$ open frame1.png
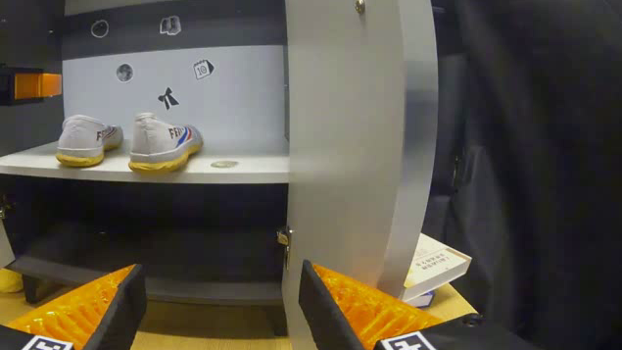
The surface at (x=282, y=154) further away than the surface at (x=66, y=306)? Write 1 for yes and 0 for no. 1
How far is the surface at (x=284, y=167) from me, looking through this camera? 383 millimeters
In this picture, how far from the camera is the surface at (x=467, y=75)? 903 millimeters
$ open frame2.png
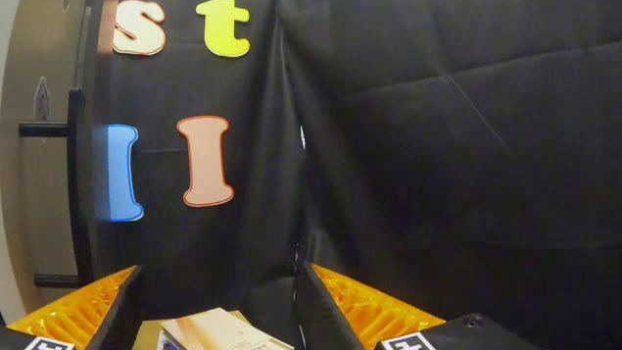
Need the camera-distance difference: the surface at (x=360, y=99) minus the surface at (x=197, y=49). -123 millimeters
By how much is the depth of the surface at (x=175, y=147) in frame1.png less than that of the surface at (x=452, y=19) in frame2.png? 264 millimeters
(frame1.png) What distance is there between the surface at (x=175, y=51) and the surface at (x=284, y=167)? 377 millimeters
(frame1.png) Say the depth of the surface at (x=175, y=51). 530 millimeters
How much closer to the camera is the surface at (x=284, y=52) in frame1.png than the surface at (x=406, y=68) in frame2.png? 115 millimeters
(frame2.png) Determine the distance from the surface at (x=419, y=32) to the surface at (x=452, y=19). 96 millimeters
